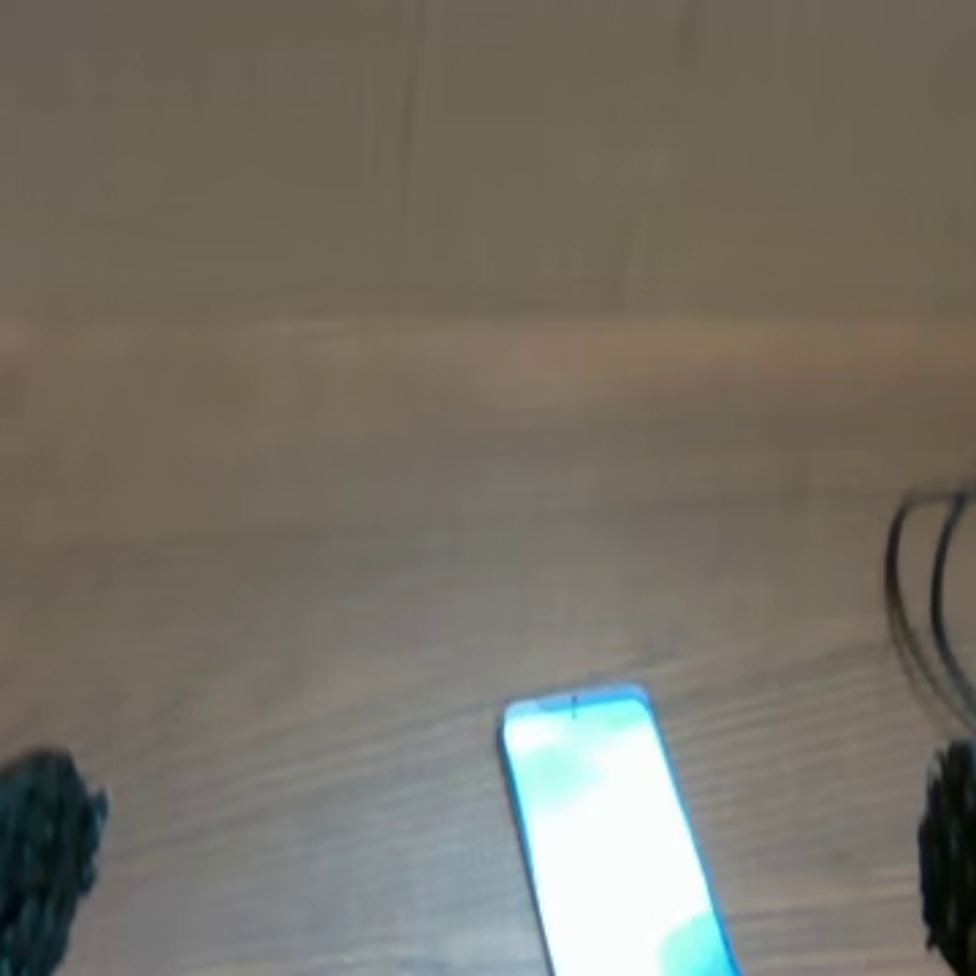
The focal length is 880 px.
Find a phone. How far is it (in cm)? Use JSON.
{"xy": [630, 912], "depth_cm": 37.4}
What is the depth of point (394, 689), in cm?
42.7
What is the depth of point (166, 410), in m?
0.51
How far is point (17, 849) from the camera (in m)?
0.08
